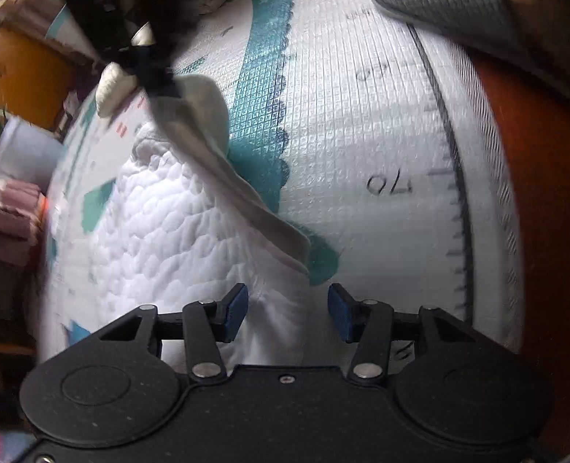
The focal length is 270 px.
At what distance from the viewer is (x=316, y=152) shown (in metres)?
0.187

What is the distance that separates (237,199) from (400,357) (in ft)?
0.408

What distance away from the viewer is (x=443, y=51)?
148 millimetres

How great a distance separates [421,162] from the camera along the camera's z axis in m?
0.146

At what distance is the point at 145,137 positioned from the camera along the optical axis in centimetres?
21.7

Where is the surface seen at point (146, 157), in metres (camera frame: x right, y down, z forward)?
(-0.128, -0.068, 0.221)

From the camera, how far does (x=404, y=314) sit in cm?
9.7

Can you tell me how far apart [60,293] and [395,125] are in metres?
0.725

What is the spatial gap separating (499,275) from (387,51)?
18.4 centimetres

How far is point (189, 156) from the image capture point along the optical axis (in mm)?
145

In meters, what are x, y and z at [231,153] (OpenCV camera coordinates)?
(-0.048, -0.070, 0.234)

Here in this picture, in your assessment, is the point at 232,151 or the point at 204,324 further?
the point at 232,151

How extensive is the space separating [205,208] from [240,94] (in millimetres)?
151

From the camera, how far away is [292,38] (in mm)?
239

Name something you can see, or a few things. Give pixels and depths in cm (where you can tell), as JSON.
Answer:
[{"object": "grey shoe", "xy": [450, 11]}, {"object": "white quilted garment", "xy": [169, 240], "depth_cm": 17.3}, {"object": "printed play mat", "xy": [359, 139], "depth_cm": 17.2}, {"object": "raised hem strip", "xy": [228, 175], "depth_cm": 14.9}]

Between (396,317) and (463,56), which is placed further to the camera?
(463,56)

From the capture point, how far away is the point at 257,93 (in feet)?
0.787
